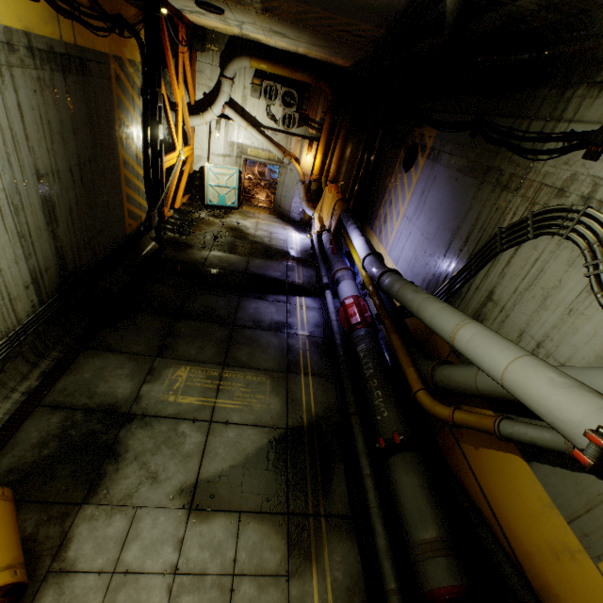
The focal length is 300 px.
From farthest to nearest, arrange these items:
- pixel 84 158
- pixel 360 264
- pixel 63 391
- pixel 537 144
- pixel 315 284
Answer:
1. pixel 315 284
2. pixel 360 264
3. pixel 84 158
4. pixel 63 391
5. pixel 537 144

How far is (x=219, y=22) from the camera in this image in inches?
423

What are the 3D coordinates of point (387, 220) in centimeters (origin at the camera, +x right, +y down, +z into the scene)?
(296, -276, 1034)

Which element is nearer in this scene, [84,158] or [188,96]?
[84,158]

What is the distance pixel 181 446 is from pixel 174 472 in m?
0.45

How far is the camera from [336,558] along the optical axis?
4.45 m

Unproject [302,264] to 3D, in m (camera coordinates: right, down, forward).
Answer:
(0.06, -1.54, 12.45)

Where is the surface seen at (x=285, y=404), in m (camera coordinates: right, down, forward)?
(-0.36, 2.22, 6.50)

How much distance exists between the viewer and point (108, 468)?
4.76 m

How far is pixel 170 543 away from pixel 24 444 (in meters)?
2.85

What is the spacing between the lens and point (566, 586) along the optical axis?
349 cm

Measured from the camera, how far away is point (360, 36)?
25.7ft

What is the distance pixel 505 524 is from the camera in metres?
4.36

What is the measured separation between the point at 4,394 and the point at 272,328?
553 centimetres

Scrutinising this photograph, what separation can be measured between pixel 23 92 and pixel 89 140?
6.31ft

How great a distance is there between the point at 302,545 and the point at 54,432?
14.5 feet

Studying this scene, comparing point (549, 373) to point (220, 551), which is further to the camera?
point (220, 551)

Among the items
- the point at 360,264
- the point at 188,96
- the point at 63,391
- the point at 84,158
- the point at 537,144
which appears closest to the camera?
the point at 537,144

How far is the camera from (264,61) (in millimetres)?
12883

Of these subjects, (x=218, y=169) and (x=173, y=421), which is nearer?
(x=173, y=421)

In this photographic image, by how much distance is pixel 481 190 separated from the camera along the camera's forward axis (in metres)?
5.95

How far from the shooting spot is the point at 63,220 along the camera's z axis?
623cm

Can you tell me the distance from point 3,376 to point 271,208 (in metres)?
14.2
